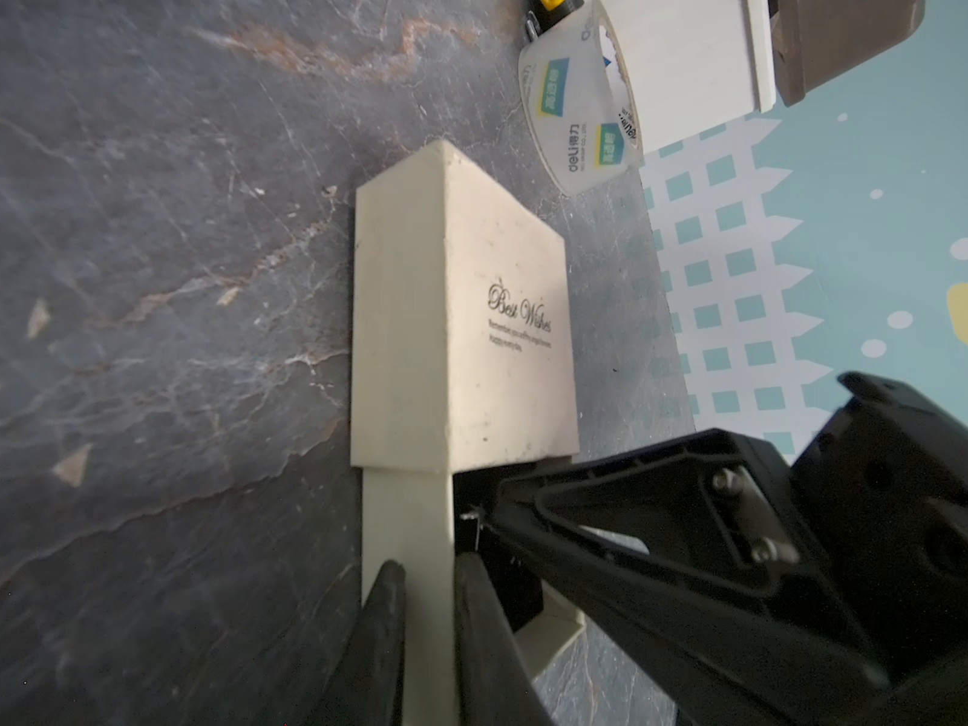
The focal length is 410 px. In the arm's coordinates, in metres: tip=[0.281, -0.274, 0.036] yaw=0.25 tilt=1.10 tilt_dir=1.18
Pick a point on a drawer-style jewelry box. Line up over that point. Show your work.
Drawer-style jewelry box: pixel (495, 326)
Spot straight below the gripper: (427, 582)
Gap right in the image ≈ 0.017 m
Gap up in the image ≈ 0.062 m
Image right, in the arm's axes = (cos(yaw), sin(yaw)) = (cos(0.25), sin(0.25)) = (0.969, 0.247)
Image up, in the arm's axes = (-sin(yaw), cos(yaw)) = (-0.247, 0.969)
Move = gap right · image right + gap up · image up = 0.017 · (0.969, 0.247) + 0.062 · (-0.247, 0.969) = (0.001, 0.064) m
Target = tip + move = (0.281, -0.274) + (0.001, 0.064) = (0.282, -0.210) m
Length of the move = √(0.001² + 0.064²) = 0.064 m
Lined up to begin with (within 0.02 m)? 0.064 ≥ 0.02, so no
